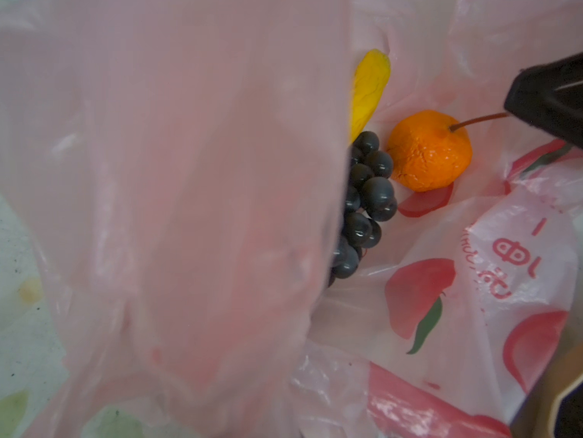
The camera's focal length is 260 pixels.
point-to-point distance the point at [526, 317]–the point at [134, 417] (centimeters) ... 19.6
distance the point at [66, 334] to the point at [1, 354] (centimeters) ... 3.0
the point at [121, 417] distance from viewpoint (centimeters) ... 12.9
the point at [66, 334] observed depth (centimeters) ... 12.6
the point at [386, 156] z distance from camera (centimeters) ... 18.3
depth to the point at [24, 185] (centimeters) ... 12.8
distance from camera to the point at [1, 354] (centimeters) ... 11.5
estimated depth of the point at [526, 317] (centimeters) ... 13.0
